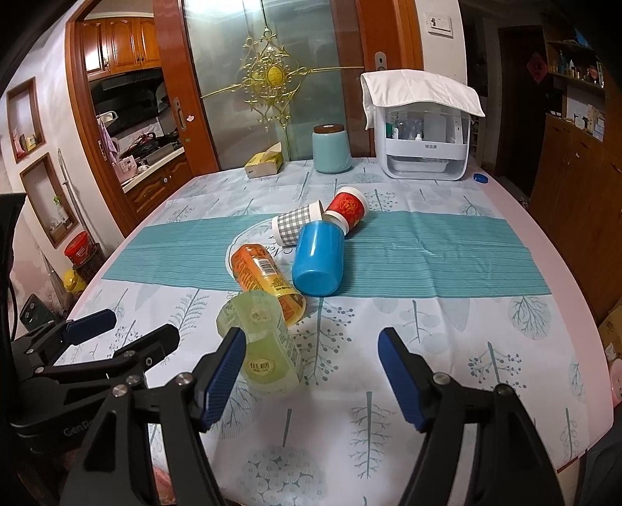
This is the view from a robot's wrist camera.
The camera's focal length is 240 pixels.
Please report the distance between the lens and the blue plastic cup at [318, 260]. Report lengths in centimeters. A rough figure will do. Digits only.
30
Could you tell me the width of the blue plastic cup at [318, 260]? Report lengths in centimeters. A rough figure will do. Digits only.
7
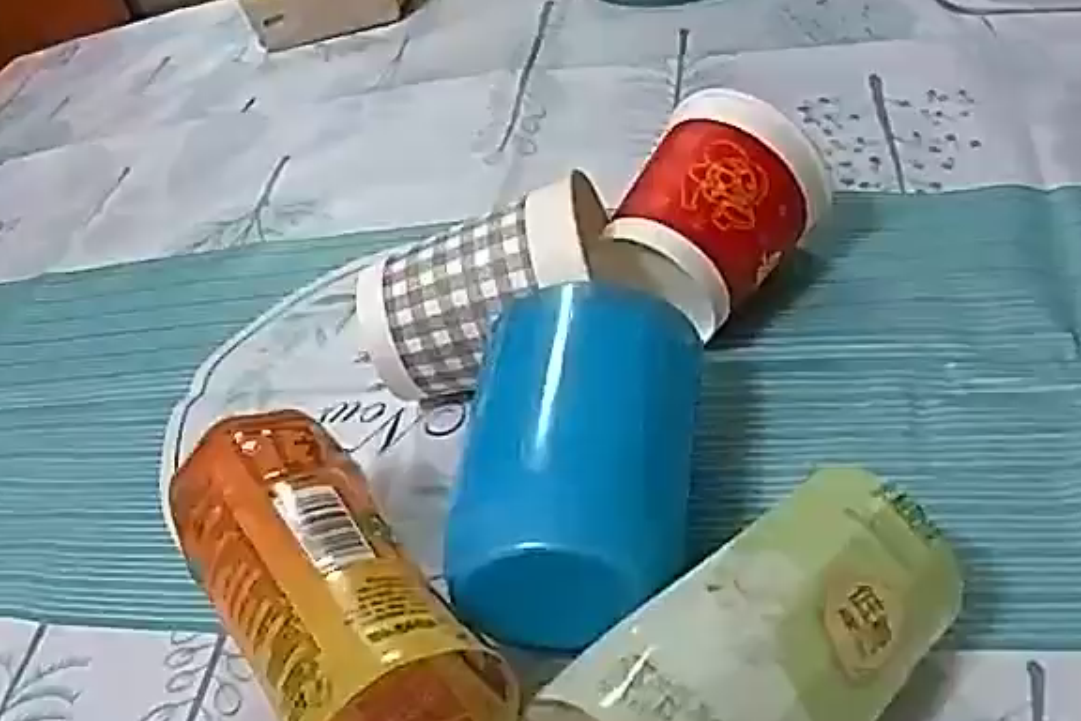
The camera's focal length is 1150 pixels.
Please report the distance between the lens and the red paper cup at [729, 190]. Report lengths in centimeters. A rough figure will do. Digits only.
38
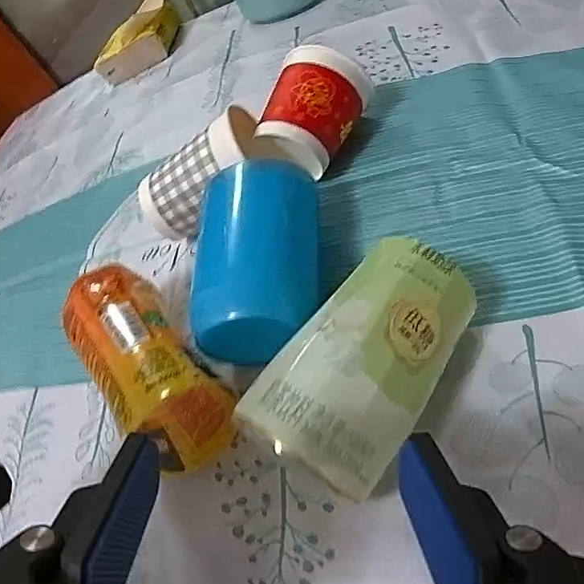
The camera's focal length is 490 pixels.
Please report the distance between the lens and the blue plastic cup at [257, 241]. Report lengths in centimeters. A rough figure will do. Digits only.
24
